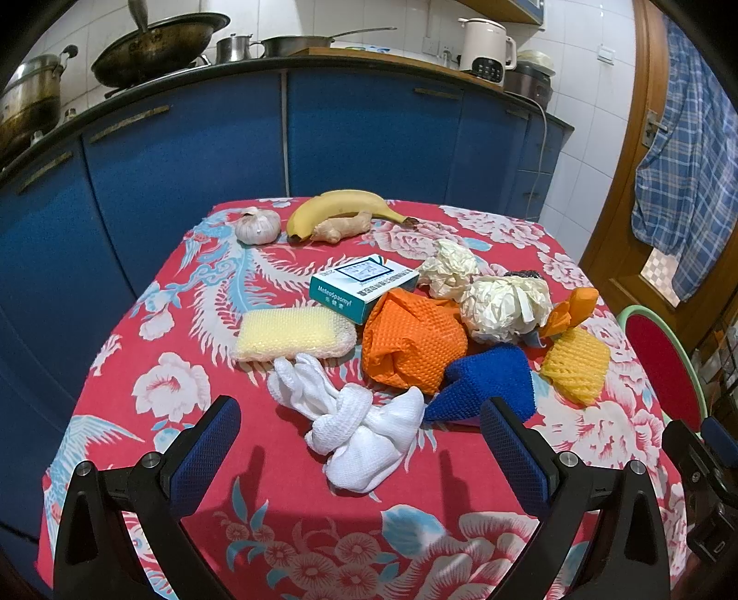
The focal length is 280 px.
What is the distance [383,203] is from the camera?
1.167 ft

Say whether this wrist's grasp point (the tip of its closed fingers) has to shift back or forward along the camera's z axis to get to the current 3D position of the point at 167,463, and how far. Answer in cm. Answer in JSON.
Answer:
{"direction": "back", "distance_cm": 6.9}

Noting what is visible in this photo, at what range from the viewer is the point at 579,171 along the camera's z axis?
0.90m

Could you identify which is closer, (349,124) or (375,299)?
(375,299)

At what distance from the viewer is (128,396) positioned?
15.9 cm

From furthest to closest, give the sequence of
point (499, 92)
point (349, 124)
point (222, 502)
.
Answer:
1. point (499, 92)
2. point (349, 124)
3. point (222, 502)

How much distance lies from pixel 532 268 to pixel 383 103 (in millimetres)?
467

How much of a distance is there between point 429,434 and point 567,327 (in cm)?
15.0

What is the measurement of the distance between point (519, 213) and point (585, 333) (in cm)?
107.3

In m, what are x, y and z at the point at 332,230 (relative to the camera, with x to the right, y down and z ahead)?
(-0.034, -0.095, 0.305)

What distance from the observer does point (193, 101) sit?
31.0 centimetres

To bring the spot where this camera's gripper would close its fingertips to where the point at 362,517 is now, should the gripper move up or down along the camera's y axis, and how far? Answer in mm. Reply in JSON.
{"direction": "down", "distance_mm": 74}

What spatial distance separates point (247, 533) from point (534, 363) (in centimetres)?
24.0

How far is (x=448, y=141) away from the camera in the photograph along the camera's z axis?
0.64 m

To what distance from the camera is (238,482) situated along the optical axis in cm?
13.3

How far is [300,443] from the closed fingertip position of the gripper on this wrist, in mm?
62

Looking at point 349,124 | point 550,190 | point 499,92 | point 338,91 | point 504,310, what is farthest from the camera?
point 550,190

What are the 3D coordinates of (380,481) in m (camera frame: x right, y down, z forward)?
(0.010, 0.089, 0.134)

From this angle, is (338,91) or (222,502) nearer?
(222,502)

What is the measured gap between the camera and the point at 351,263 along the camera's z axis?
9.40 inches

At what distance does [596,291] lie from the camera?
6.69 inches

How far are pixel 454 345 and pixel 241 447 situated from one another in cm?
15.3

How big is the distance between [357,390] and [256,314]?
0.11 metres

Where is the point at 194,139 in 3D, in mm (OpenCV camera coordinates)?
(-292, -305, 359)

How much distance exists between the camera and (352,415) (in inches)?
5.09

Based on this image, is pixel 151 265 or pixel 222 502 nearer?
pixel 222 502

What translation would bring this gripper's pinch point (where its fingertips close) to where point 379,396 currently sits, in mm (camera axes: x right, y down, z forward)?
(11, 18, 52)
